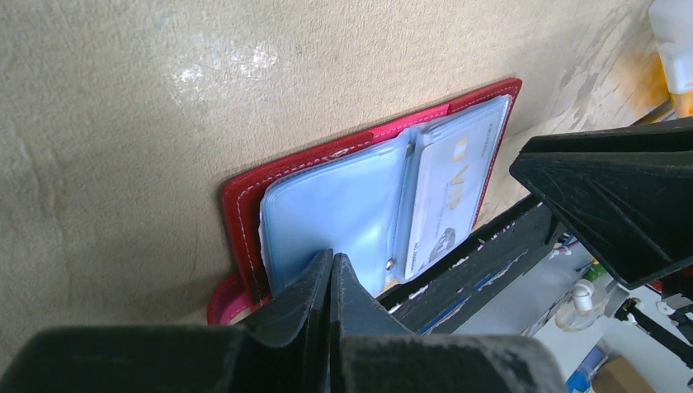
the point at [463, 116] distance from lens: 157 mm
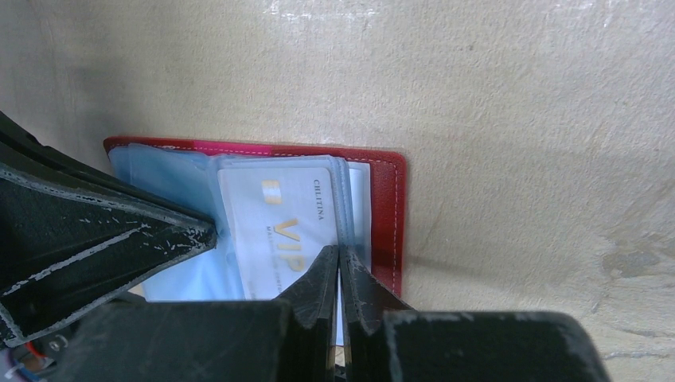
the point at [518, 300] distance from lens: 142 mm
